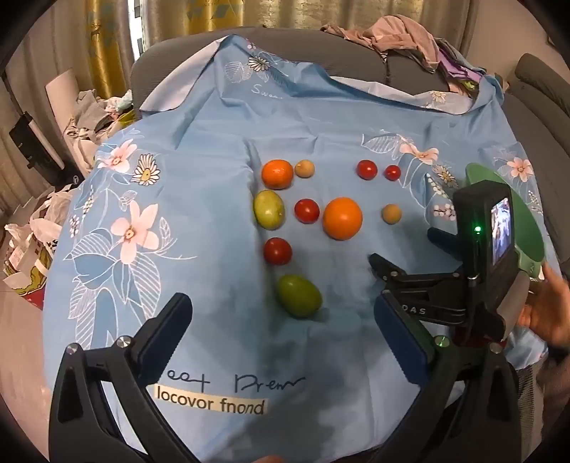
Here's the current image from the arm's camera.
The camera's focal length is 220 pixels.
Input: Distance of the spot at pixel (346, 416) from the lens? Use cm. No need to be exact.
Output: 12 cm
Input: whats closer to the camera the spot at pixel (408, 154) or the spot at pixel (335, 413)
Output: the spot at pixel (335, 413)
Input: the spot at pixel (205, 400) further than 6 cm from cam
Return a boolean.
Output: true
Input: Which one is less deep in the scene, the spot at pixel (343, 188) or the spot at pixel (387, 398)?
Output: the spot at pixel (387, 398)
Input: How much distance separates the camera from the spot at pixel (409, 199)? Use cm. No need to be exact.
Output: 29 cm
